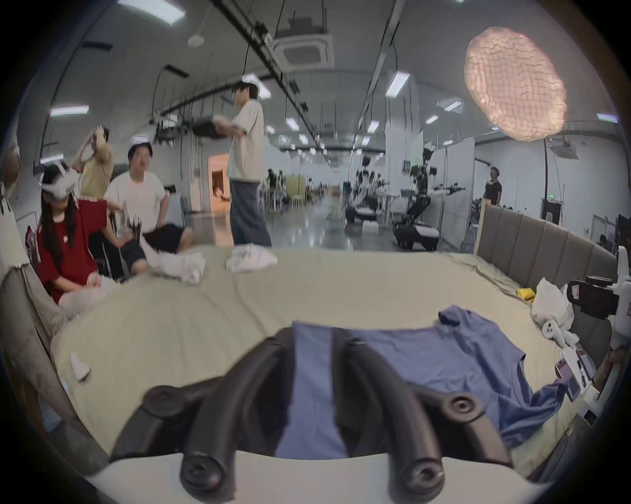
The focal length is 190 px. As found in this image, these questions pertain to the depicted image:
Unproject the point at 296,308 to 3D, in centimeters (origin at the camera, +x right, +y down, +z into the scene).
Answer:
(-5.8, 16.6, 53.5)

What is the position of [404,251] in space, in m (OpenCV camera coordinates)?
(1.262, -0.023, 2.480)

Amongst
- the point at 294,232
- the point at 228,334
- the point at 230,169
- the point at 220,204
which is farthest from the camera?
the point at 220,204

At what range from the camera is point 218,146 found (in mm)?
5803

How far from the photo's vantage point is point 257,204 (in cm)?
147.7

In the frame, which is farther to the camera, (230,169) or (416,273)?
(230,169)

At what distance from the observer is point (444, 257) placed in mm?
924

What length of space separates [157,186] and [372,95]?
6.830 meters

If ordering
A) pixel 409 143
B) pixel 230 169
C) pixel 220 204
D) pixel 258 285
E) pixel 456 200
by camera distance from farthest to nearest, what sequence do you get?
1. pixel 220 204
2. pixel 409 143
3. pixel 456 200
4. pixel 230 169
5. pixel 258 285

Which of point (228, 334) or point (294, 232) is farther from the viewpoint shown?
point (294, 232)

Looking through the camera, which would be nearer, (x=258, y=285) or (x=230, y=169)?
(x=258, y=285)

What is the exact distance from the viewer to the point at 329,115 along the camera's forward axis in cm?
579.6

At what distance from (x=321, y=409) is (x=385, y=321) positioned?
0.996 ft

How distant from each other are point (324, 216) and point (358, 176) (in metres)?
1.512

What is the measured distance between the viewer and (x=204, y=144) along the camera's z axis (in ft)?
18.447

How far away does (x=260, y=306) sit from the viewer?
0.535 meters

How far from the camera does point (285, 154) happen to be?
6.536m

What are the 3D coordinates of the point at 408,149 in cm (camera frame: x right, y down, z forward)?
(288.0, -323.4, 479.5)

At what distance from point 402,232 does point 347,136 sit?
18.476 feet

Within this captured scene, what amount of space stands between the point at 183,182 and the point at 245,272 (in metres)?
7.339

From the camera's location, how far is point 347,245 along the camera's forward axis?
2706 millimetres

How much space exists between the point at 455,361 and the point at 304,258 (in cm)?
75.9

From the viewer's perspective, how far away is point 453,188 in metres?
2.038
